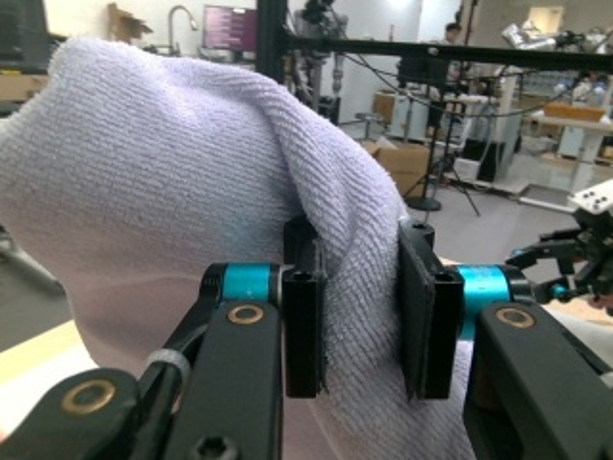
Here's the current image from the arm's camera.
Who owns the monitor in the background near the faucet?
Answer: I can't tell from the photo who owns that monitor.
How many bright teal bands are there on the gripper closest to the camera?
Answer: There are two teal bands, one on each side of the gripper.
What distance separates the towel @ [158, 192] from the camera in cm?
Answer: The towel @ [158, 192] sits 9.5cm from the camera.
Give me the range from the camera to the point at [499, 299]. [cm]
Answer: The distance from the camera to the point at [499, 299] comes out to 7.9cm.
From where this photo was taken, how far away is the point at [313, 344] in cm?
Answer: By my estimate, the point at [313, 344] is 7.9cm from the camera.
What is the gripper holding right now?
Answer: A pale lavender towel-like cloth
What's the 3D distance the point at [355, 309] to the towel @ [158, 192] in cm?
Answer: The towel @ [158, 192] lies at a distance from the point at [355, 309] of about 5.1cm.
